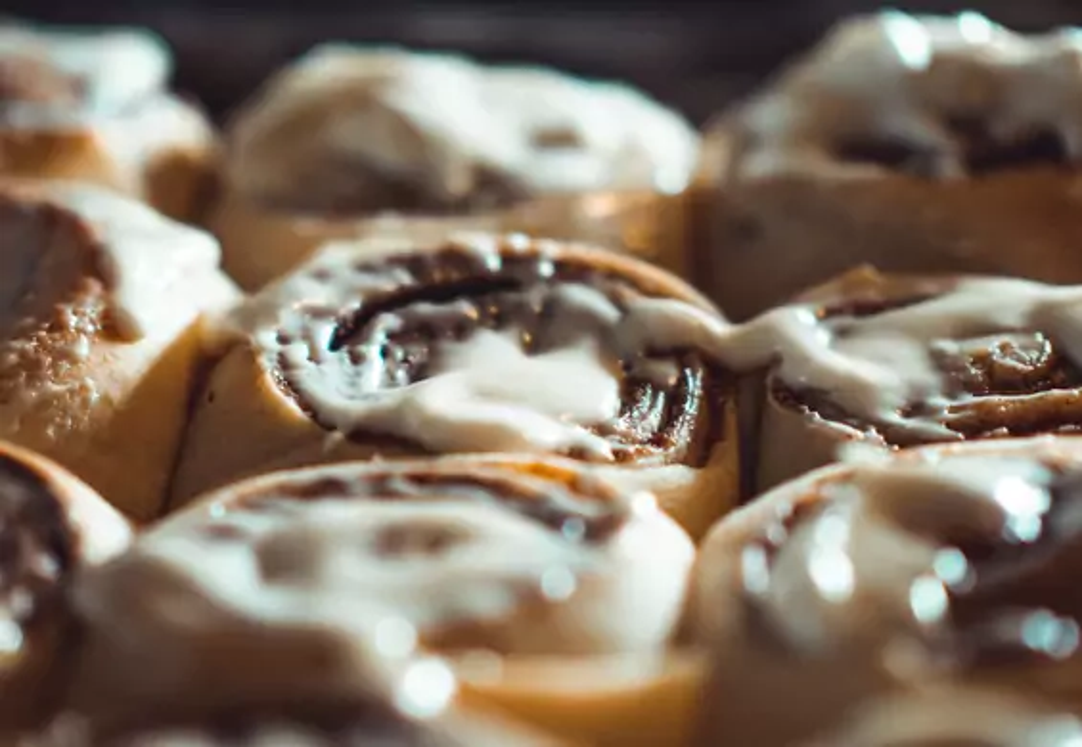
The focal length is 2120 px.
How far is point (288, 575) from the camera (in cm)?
24.8
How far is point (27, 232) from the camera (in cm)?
32.8
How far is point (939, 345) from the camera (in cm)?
30.5
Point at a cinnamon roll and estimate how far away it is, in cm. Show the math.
Location: (473, 368)
Edges: (217, 364), (726, 376)
Size in the image = sqrt((726 - 217)**2 + (376 - 364)**2) = 509 px
Actual size ~ 7.3 cm
Depth = focal length * actual size / size in the image = 2120 * 7.3 / 509 = 30.4 cm
